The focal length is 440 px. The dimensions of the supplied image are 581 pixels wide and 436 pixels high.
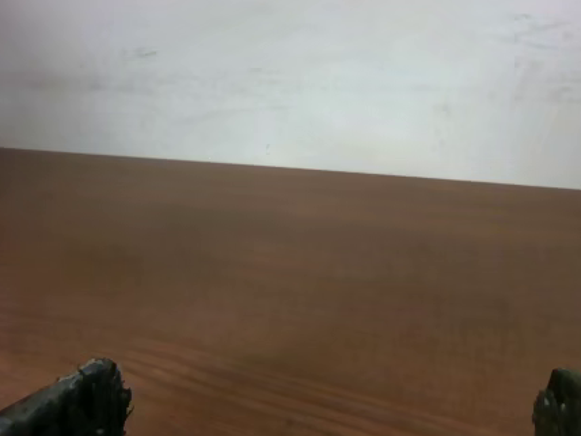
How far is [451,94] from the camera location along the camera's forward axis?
548mm

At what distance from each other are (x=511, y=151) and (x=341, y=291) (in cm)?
31.9

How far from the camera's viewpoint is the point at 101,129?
0.808 m

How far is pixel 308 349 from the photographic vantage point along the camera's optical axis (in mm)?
344

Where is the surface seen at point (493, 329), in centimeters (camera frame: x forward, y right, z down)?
(33.7, 16.3, 9.0)

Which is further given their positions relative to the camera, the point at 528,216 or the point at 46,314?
the point at 528,216

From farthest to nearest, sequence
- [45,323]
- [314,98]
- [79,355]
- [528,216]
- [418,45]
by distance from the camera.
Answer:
[314,98]
[418,45]
[528,216]
[45,323]
[79,355]

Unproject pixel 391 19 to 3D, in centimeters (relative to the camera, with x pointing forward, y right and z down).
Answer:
(53.9, 12.6, -24.6)

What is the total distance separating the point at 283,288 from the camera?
420 millimetres

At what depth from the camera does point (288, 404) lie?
0.985ft

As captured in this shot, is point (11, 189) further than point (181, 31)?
Yes

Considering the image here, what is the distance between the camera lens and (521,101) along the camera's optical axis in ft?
1.697

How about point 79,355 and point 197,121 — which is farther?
point 197,121

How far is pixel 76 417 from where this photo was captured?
8.2 centimetres

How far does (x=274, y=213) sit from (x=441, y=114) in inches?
10.00

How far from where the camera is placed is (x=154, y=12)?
66.7 cm

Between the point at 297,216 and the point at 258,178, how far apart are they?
0.471ft

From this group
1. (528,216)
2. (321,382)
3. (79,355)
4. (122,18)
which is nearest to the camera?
(321,382)

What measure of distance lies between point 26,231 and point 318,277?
1.291ft

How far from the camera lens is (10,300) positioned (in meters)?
0.452

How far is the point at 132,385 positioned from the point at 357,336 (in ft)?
0.567

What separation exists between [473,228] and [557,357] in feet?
0.647

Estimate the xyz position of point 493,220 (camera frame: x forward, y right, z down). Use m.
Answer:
(0.487, 0.235, 0.003)
